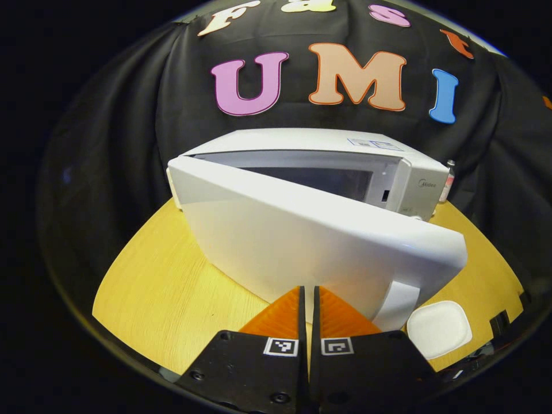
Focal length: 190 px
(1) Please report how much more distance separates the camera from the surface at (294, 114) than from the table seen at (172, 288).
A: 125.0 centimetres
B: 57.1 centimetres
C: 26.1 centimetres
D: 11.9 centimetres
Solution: C
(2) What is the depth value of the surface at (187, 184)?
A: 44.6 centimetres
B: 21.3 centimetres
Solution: B
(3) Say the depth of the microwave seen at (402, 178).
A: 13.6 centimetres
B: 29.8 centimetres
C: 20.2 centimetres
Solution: C
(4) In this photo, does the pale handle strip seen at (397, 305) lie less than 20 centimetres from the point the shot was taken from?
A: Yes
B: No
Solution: A
